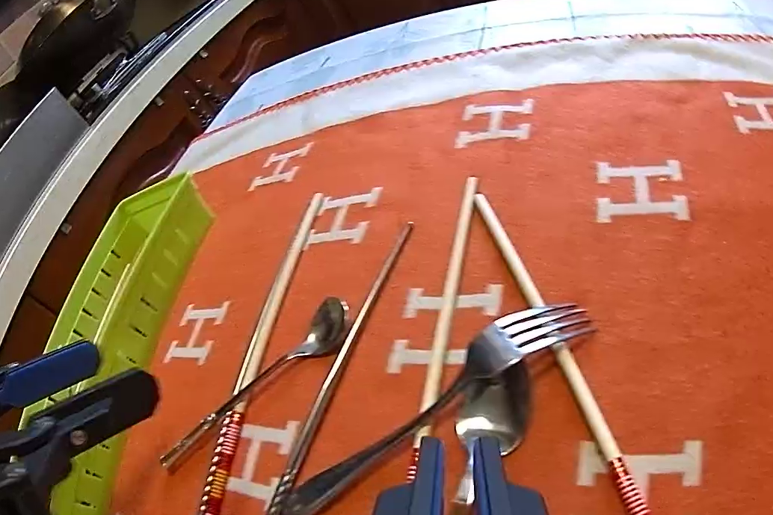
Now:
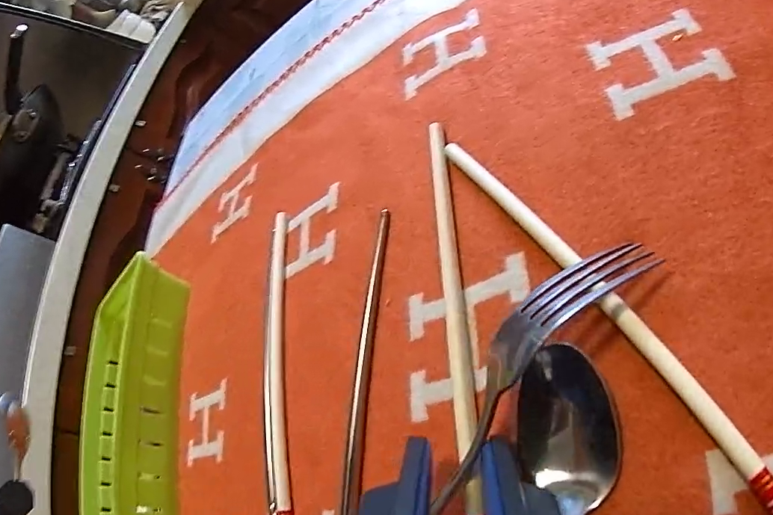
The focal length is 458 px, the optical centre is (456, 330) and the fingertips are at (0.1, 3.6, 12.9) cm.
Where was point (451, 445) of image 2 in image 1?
[414, 397]
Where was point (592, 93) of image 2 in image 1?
[588, 197]
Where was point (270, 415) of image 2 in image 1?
[257, 338]
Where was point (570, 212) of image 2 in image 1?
[543, 270]
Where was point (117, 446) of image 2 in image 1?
[109, 324]
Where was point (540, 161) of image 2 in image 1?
[536, 231]
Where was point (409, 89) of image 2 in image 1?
[460, 140]
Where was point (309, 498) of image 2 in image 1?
[277, 409]
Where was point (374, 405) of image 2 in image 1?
[359, 354]
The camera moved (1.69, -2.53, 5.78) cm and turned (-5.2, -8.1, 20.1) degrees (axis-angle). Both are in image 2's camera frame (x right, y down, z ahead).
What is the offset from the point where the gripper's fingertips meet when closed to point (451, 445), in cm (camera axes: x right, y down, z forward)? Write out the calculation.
Same point in image 1: (414, 397)
Lens distortion: small
Without the rotation = (414, 397) rotated by (5.2, 8.1, -20.1) degrees = (496, 355)
Shift in y = 355 − 445 = -90 px
Pixels from centre = 355 − 330 = 25 px
Depth = (focal length × move down − pixels from centre × move ahead) ÷ shift = (458 × (-2.53) − 25 × 5.78) ÷ (-90) = (-1158.74 − 144.5) ÷ (-90) = -1303.24 ÷ (-90) = 14.5 cm
Right of the camera = (x − centre x) × depth ÷ focal length = (451 − 456) × 14.5 ÷ 458 = -0.2 cm
Down from the camera = (y − centre y) × depth ÷ focal length = (445 − 330) × 14.5 ÷ 458 = 3.6 cm
Offset = (right, down, depth) − fingertips = (-0.2, 3.6, 14.5) − (0.1, 3.6, 12.9) = (-0.3, 0.0, 1.6) cm
Between the fingers? maybe
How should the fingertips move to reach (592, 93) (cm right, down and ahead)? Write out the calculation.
Same point in image 1: (588, 197)
Lens distortion: too large to triangulate
Depth ≈ 14.0 cm
Right of the camera ≈ 4.8 cm
Down from the camera ≈ -8.3 cm
Offset = (right, down, depth) − fingertips = (4.8, -8.3, 14.0) − (0.1, 3.6, 12.9) = (4.7, -11.9, 1.1) cm
Between the fingers? no
